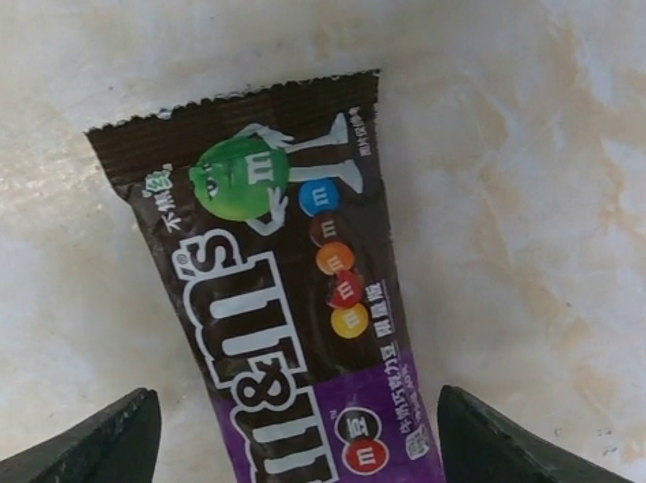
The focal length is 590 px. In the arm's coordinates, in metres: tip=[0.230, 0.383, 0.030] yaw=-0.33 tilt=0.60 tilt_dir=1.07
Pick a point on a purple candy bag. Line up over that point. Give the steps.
Purple candy bag: at (247, 176)
Where the gripper would land: (298, 400)
Gap right in the picture ≈ -0.012 m
Gap up in the picture ≈ 0.055 m
Picture right, in the arm's axes = (cos(yaw), sin(yaw)) = (cos(-0.33), sin(-0.33)) = (0.946, -0.324)
Picture up, in the arm's axes = (-sin(yaw), cos(yaw)) = (0.324, 0.946)
Move = gap right × picture right + gap up × picture up = -0.012 × (0.946, -0.324) + 0.055 × (0.324, 0.946) = (0.006, 0.056) m
Goal = tip + move = (0.230, 0.383) + (0.006, 0.056) = (0.236, 0.439) m
Length of the move = √(0.006² + 0.056²) = 0.056 m
Lined up to begin with (within 0.02 m)? 0.056 ≥ 0.02, so no
